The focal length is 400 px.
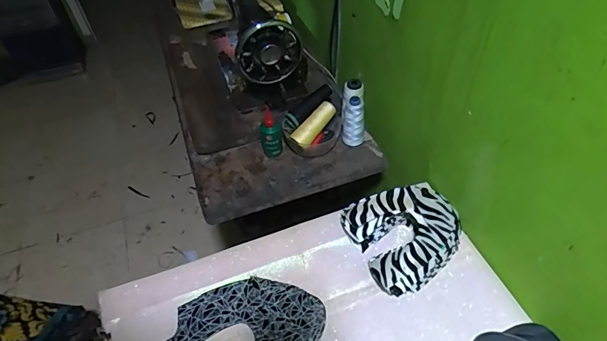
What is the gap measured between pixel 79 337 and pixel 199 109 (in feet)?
2.691

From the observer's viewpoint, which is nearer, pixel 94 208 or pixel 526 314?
pixel 526 314

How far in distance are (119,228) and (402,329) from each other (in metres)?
1.429

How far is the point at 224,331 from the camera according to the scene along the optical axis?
0.617 m

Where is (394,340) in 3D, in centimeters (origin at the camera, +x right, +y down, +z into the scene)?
(13.6, 25.5, 60.6)

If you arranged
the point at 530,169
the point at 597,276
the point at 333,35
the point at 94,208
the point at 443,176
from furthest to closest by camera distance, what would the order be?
1. the point at 94,208
2. the point at 333,35
3. the point at 443,176
4. the point at 530,169
5. the point at 597,276

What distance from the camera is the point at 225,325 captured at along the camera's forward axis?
0.621 meters

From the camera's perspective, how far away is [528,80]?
49.0 centimetres

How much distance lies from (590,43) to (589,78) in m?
0.036

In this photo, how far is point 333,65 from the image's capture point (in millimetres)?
1077

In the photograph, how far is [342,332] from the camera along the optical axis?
617mm

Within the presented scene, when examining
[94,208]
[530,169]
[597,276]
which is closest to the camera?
[597,276]

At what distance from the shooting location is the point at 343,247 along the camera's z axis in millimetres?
700

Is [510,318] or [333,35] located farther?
[333,35]

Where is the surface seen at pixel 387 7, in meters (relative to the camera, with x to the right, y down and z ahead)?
(0.159, -0.310, 0.767)

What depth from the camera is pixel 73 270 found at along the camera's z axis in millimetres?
1661

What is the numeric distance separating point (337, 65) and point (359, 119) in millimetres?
294

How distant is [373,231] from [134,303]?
1.335 ft

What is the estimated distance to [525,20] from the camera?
47.8cm

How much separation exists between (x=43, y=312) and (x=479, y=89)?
1.198 meters

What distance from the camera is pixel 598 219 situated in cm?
45.1

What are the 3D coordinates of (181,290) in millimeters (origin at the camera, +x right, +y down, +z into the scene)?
(-201, 197, 666)

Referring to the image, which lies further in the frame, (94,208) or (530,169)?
(94,208)
